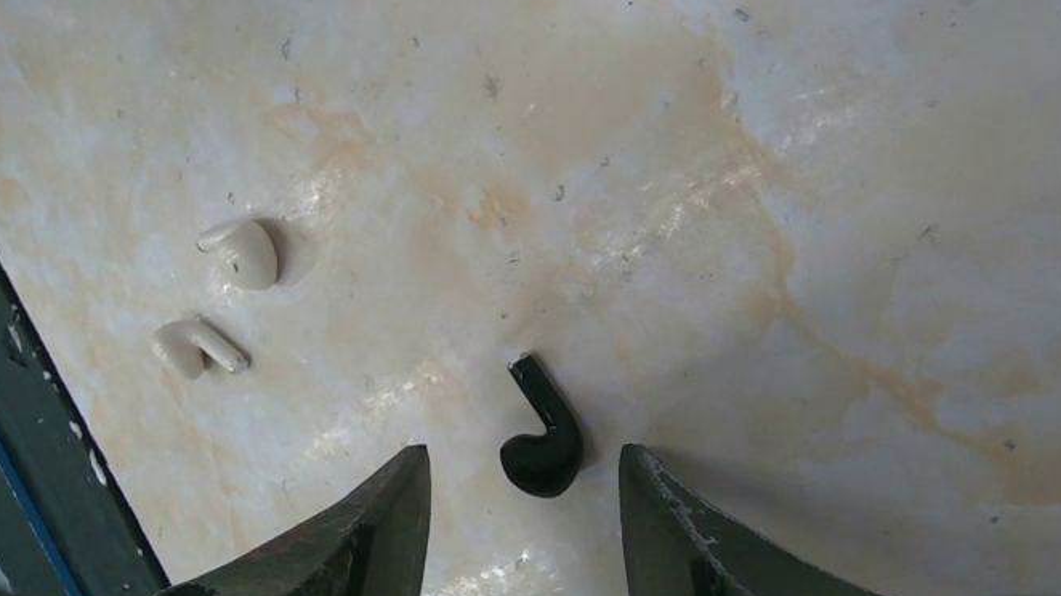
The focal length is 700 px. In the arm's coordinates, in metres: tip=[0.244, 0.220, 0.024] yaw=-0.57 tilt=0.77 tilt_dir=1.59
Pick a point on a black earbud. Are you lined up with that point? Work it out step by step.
Black earbud: pixel (540, 459)
Where the gripper would land if it went straight down: (531, 455)
Gap right in the image ≈ 0.002 m
Gap up in the image ≈ -0.001 m
Image right, in the arm's axes = (cos(yaw), sin(yaw)) = (cos(-0.57), sin(-0.57)) = (0.842, -0.540)
Image up, in the arm's axes = (-sin(yaw), cos(yaw)) = (0.540, 0.842)
Move = gap right × image right + gap up × image up = 0.002 × (0.842, -0.540) + (-0.001) × (0.540, 0.842) = (0.001, -0.002) m
New position = tip + move = (0.244, 0.220) + (0.001, -0.002) = (0.245, 0.218) m
Distance to move = √(0.001² + (-0.002)²) = 0.002 m
Lined up (within 0.02 m)? 0.002 < 0.02, so yes
